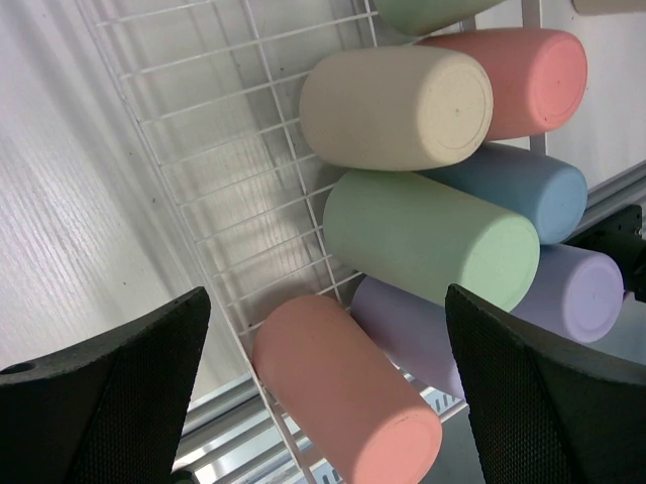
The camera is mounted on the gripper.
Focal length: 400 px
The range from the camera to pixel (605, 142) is 47.4 centimetres.
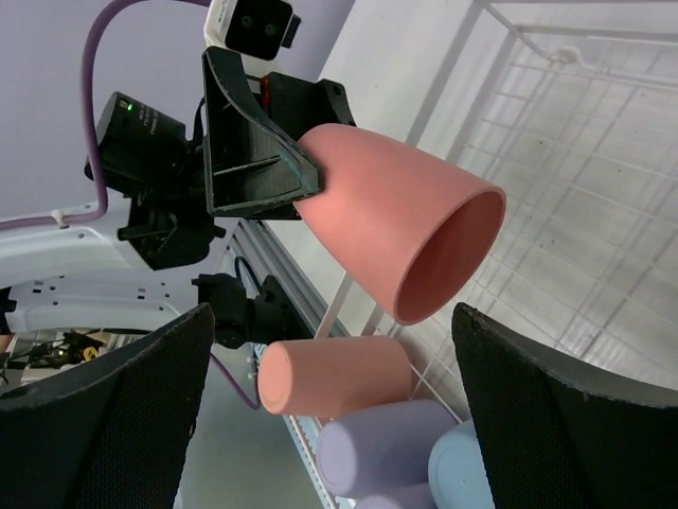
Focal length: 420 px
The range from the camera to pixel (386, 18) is 62.5 centimetres.
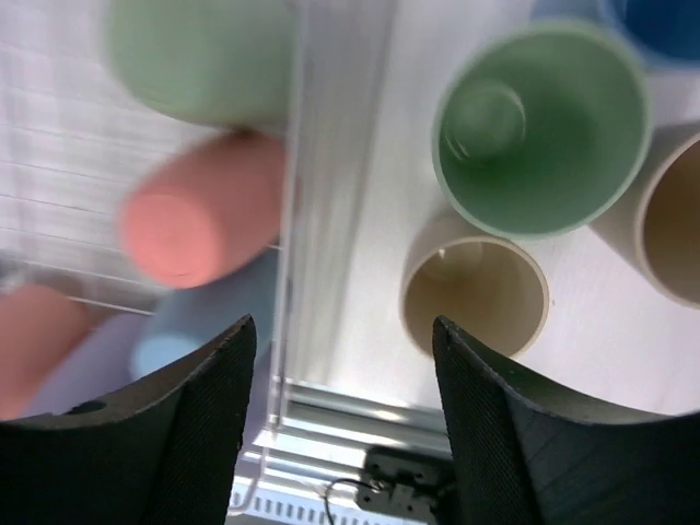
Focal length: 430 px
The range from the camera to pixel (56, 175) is 34.4 centimetres.
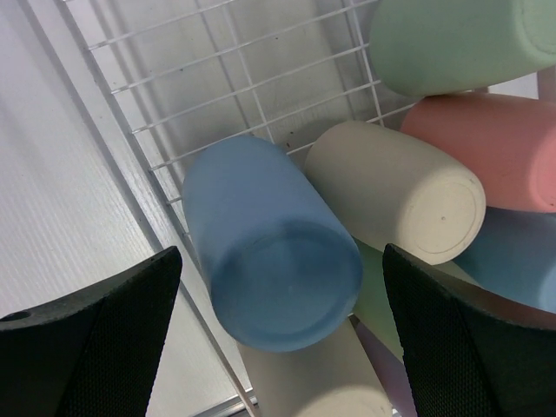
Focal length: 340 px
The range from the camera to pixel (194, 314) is 29.8 centimetres.
